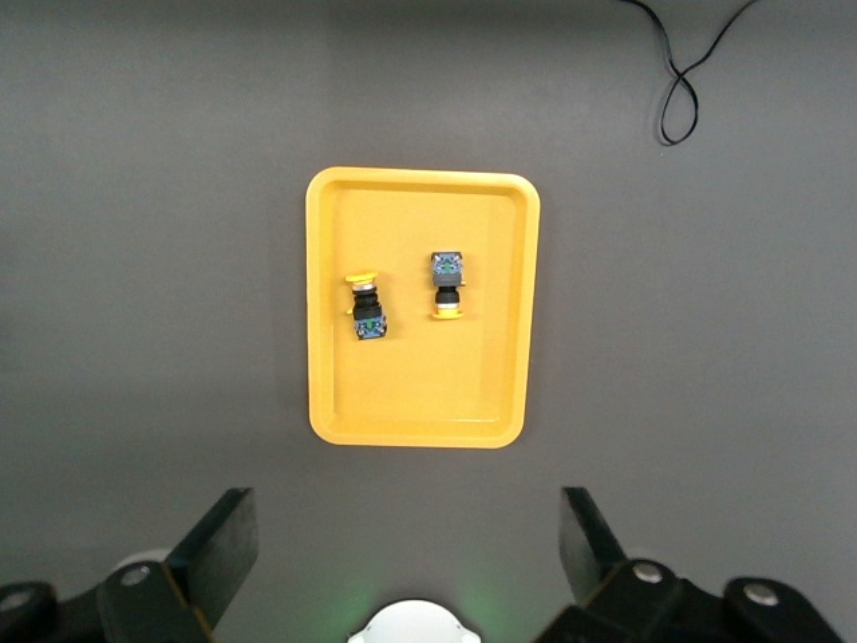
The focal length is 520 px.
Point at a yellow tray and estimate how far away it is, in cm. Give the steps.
Location: (423, 389)
Endpoints: (415, 447), (424, 171)
Apparent size = √((424 - 415)² + (447 - 171)²) = 276 px
Actual size ≈ 33.6 cm
Distance = focal length · actual size / apparent size = 520 · 33.6 / 276 = 63.3 cm
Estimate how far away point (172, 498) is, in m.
0.690
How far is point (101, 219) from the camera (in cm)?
61.4
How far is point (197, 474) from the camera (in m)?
0.683
